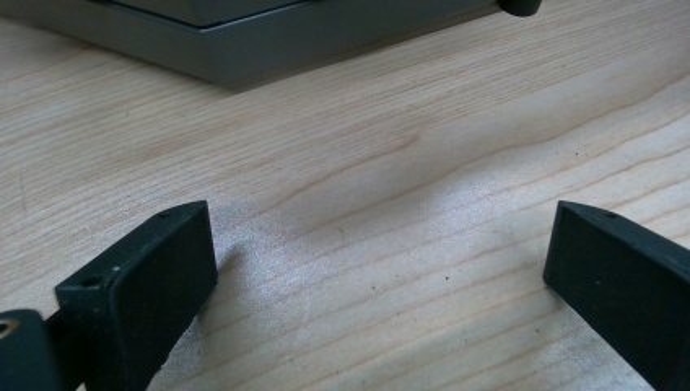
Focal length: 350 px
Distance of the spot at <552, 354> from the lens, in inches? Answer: 3.5 inches.
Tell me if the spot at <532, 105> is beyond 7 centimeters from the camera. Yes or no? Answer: Yes.
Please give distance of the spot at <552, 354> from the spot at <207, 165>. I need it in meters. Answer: 0.112 meters.
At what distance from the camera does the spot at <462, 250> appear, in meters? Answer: 0.101 meters.
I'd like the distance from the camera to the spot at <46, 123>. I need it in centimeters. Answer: 12.2 centimeters.
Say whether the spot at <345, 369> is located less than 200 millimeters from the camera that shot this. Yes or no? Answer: Yes.
